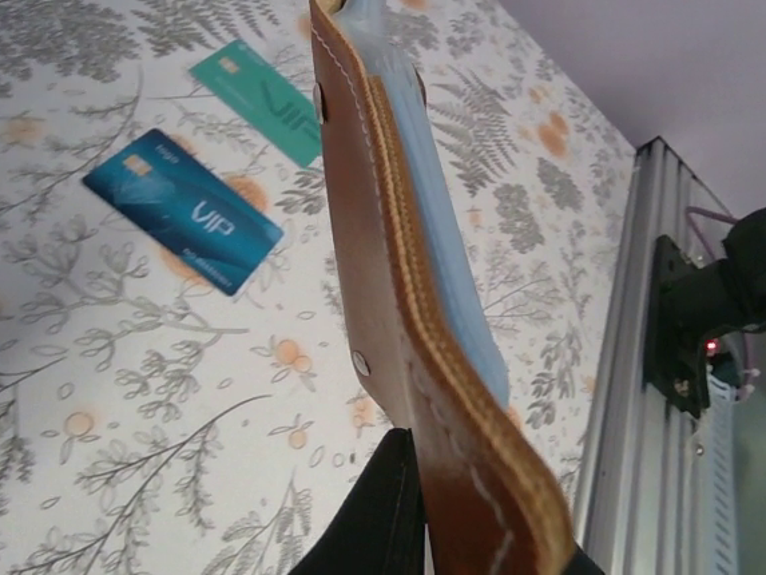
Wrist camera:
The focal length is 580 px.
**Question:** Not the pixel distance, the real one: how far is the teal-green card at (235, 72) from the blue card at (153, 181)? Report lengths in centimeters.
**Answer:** It comes to 10 centimeters.

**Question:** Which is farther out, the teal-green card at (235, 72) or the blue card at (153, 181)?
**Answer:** The teal-green card is farther.

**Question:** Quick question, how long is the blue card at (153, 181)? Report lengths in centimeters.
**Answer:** Estimated 9 centimeters.

